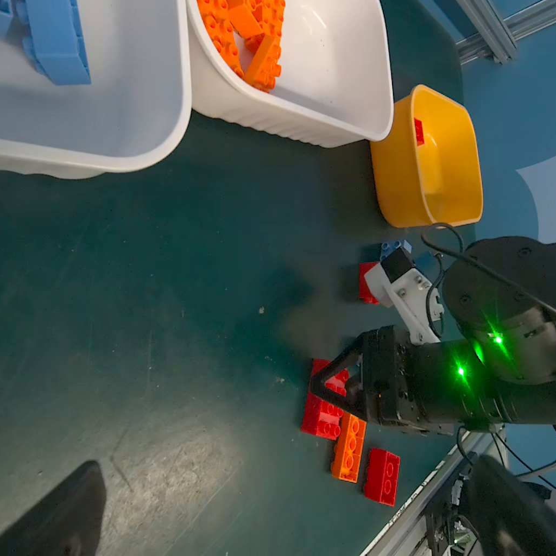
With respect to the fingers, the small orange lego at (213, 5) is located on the left.
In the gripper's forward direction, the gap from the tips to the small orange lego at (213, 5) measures 0.25 meters.
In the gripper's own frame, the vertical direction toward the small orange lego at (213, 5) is up.
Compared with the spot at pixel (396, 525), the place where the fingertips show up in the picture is higher.
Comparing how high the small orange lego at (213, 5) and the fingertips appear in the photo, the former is higher.
